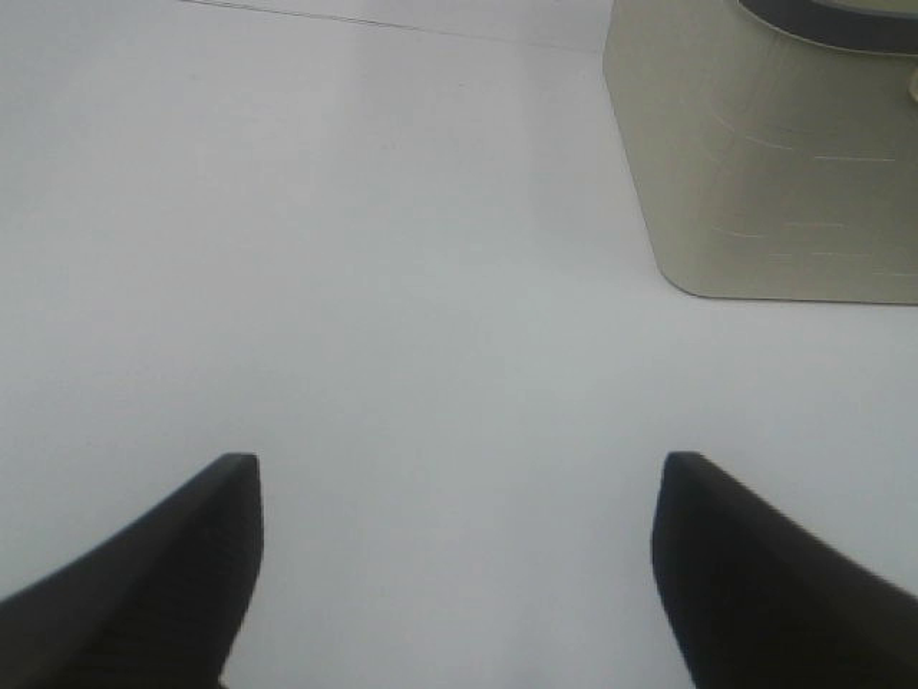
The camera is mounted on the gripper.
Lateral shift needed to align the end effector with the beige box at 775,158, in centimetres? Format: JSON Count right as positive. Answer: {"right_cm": 17.0}
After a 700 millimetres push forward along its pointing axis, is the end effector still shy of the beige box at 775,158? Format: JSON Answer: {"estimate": false}
